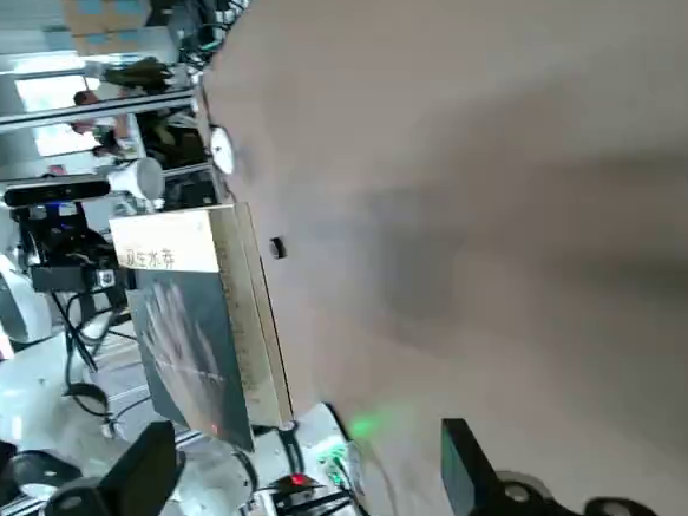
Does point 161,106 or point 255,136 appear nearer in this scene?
point 255,136

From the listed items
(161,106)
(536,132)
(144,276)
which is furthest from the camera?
(161,106)

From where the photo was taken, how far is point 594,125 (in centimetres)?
36.4

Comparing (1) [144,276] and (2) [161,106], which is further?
(2) [161,106]

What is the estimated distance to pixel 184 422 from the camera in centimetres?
47.8

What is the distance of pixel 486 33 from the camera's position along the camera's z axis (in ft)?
1.42

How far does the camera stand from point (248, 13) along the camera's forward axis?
942 mm

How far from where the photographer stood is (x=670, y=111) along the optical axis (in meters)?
0.32

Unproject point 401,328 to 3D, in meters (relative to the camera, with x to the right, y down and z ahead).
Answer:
(0.092, 0.113, 0.731)

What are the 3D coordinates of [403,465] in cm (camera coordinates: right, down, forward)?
(11.3, 39.9, 87.2)

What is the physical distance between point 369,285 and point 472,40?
0.43 m

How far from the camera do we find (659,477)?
39.7cm

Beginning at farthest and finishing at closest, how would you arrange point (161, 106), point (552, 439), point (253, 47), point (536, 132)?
point (161, 106) → point (253, 47) → point (552, 439) → point (536, 132)

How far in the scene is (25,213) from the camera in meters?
0.51

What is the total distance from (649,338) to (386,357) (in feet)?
1.58

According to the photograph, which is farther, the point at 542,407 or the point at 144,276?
the point at 542,407

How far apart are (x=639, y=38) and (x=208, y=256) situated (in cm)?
35.1

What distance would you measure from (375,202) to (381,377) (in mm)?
339

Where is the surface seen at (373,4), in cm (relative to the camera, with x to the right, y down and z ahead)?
(3.7, -31.6, 56.9)

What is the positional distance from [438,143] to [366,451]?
76.0 centimetres

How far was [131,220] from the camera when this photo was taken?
440mm

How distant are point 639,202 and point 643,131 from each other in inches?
2.07

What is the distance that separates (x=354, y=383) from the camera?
0.97m
